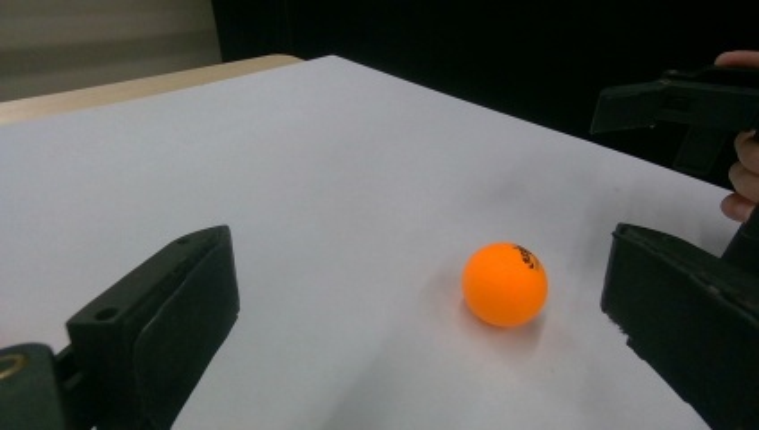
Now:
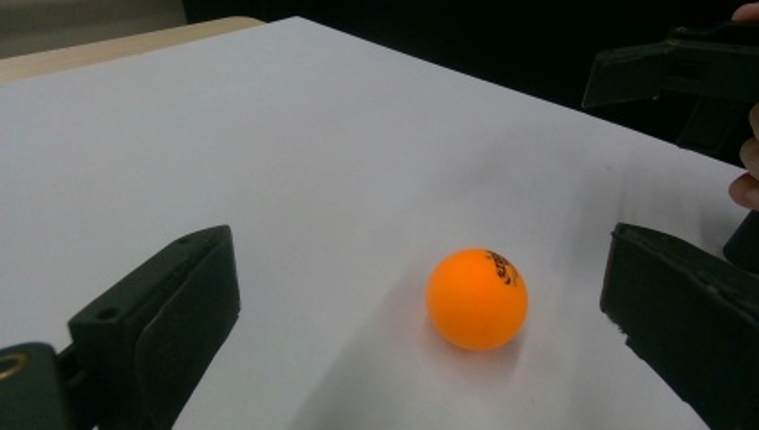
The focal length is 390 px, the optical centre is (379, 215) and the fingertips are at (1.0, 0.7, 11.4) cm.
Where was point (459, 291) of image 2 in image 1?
[491, 274]
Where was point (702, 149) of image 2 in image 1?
[695, 171]
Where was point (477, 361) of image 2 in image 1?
[505, 336]
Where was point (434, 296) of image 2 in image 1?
[468, 281]
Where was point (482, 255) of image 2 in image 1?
[509, 246]
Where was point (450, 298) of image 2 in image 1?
[482, 282]
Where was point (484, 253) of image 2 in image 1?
[511, 245]
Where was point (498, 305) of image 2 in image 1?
[523, 287]
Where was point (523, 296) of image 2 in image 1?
[544, 279]
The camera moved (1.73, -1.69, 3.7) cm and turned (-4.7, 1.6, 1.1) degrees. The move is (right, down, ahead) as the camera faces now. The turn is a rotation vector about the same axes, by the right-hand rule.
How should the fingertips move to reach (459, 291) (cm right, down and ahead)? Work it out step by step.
In image 1: (491, 274)
Lens distortion: small
Corrected for the turn = (491, 274) rotated by (4.7, -1.6, -1.1) degrees = (479, 239)
Shift in y = 239 - 291 = -52 px
Pixels from centre = 239 - 215 = 24 px
Depth = (focal length · move down - pixels from centre · move ahead) / shift = (390 · (-1.69) - 24 · 3.7) / (-52) = (-659.1 - 88.8) / (-52) = -747.9 / (-52) = 14.4 cm
Right of the camera = (x - centre x) · depth / focal length = (459 - 379) · 14.4 / 390 = 3.0 cm
Down from the camera = (y - centre y) · depth / focal length = (291 - 215) · 14.4 / 390 = 2.8 cm
Offset = (right, down, depth) - fingertips = (3.0, 2.8, 14.4) - (1.0, 0.7, 11.4) = (2.0, 2.1, 3.0) cm
Between the fingers? no
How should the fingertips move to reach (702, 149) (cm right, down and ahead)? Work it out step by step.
In image 1: (695, 171)
Lens distortion: small
Corrected for the turn = (695, 171) rotated by (4.7, -1.6, -1.1) degrees = (680, 134)
Shift in x = 680 - 702 = -22 px
Pixels from centre = 680 - 379 = 301 px
Depth = (focal length · move right - pixels from centre · move ahead) / shift = (390 · 1.73 - 301 · 3.7) / (-22) = (674.7 - 1113.7) / (-22) = -439 / (-22) = 20.0 cm
Right of the camera ≈ 16.8 cm
Down from the camera ≈ -3.4 cm
Offset = (right, down, depth) - fingertips = (16.8, -3.4, 20.0) - (1.0, 0.7, 11.4) = (15.8, -4.1, 8.6) cm
Between the fingers? no
